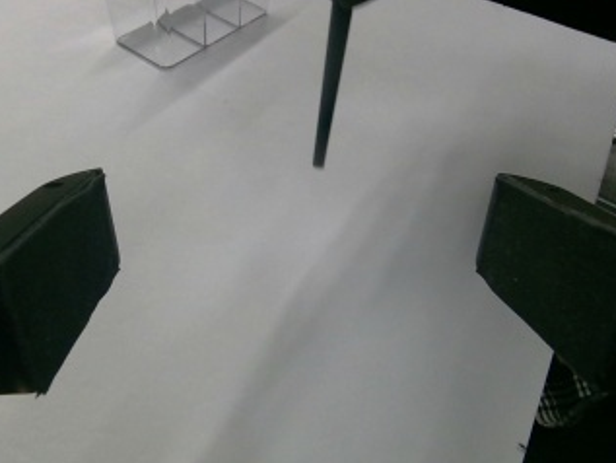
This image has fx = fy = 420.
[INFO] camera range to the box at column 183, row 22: 0.325 m
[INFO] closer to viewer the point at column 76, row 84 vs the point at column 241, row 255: the point at column 241, row 255
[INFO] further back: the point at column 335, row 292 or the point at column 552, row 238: the point at column 335, row 292
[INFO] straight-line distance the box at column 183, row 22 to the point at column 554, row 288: 0.334 m
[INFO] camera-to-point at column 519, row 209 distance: 0.088 m
